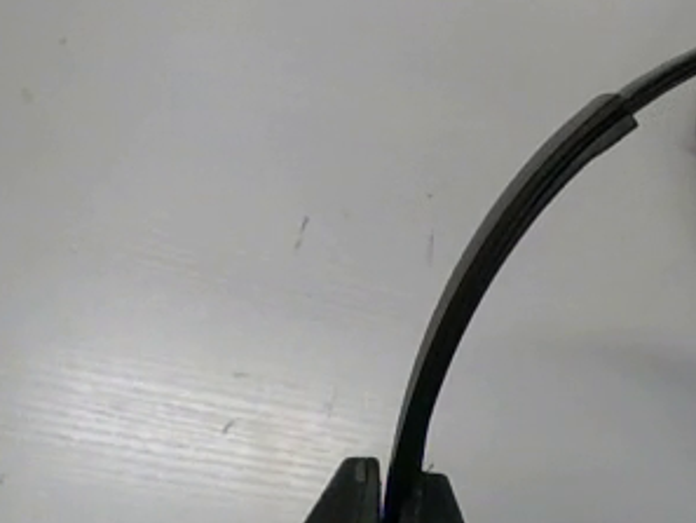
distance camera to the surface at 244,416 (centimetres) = 44.4
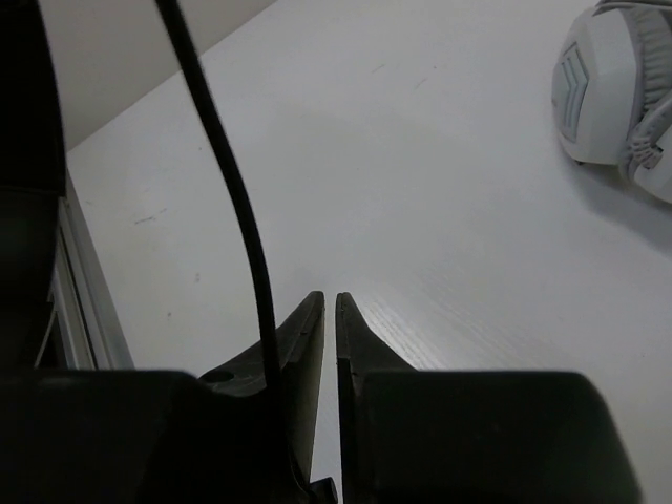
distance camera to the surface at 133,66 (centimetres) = 59.1
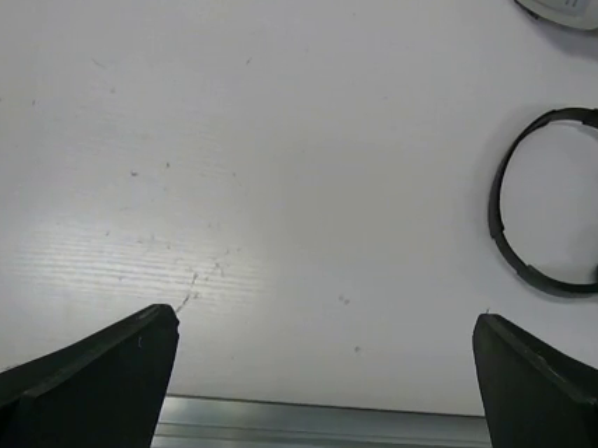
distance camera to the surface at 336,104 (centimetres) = 47.2
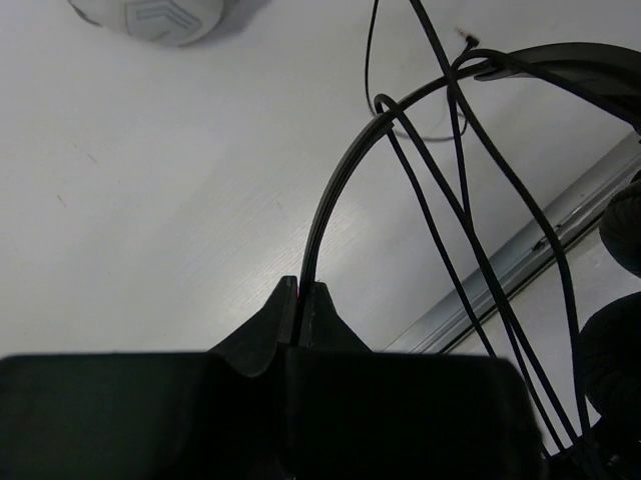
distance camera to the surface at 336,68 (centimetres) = 39.8
